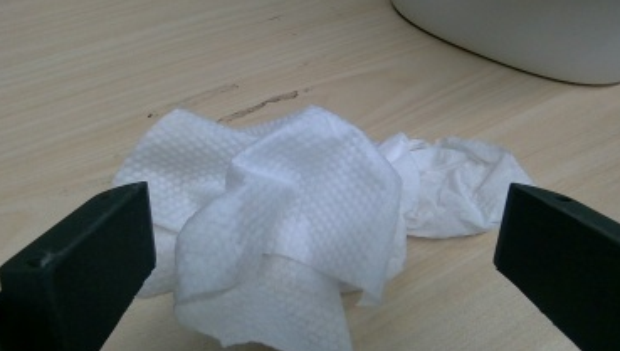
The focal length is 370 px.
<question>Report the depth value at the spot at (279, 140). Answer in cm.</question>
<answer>About 14.2 centimetres from the camera.</answer>
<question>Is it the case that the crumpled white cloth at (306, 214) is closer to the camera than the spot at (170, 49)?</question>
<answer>Yes</answer>
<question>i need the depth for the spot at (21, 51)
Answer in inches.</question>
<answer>Estimated at 9.7 inches.</answer>
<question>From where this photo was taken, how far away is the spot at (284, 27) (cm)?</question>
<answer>Roughly 26.1 centimetres.</answer>
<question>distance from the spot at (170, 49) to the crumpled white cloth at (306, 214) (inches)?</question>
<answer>Close to 6.7 inches.</answer>
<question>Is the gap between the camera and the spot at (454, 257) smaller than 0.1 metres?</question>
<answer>No</answer>
